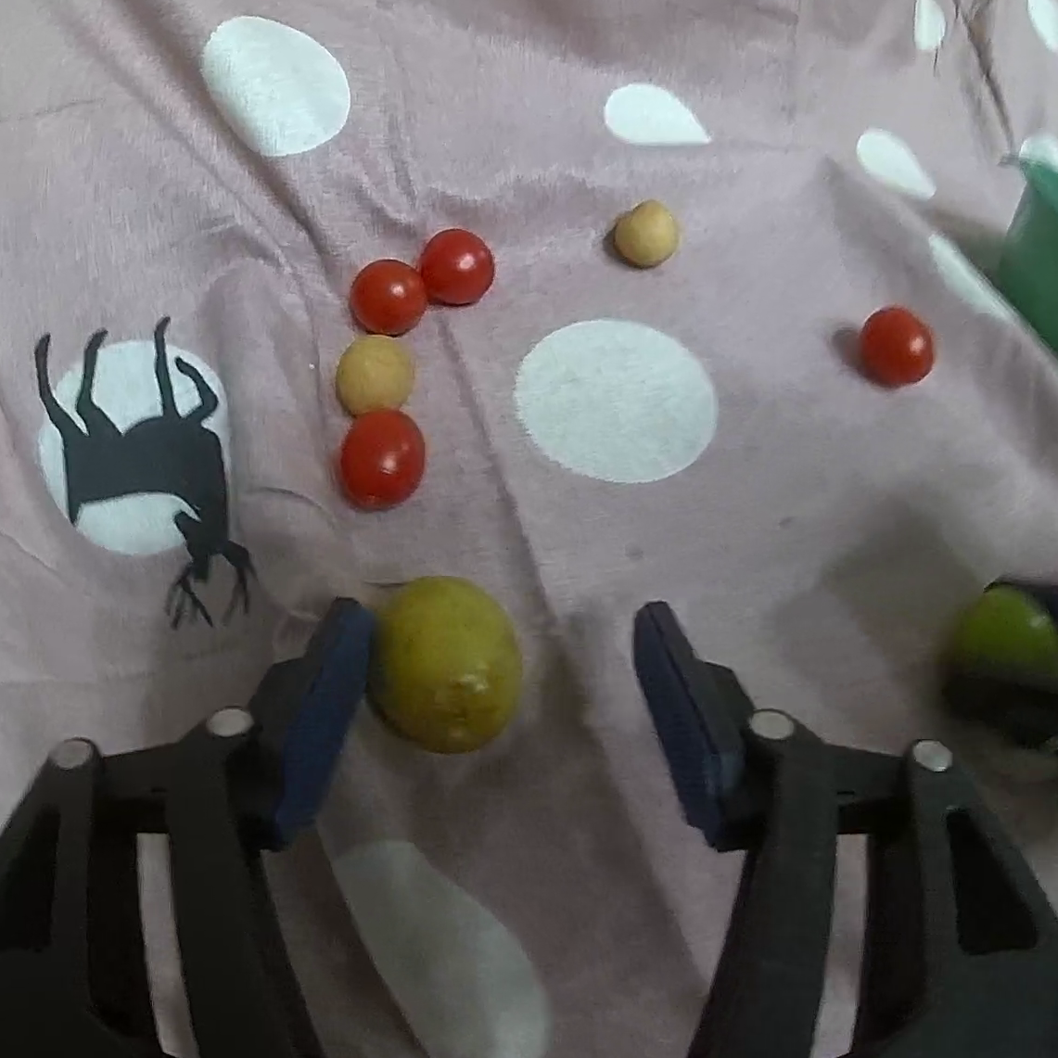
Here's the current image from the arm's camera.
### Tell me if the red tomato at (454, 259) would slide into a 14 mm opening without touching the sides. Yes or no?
No.

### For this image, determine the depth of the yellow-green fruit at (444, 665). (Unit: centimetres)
Roughly 10.7 cm.

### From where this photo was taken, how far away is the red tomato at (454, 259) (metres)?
Roughly 0.200 m.

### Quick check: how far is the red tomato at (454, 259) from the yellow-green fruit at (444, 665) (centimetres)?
Roughly 14.9 cm.

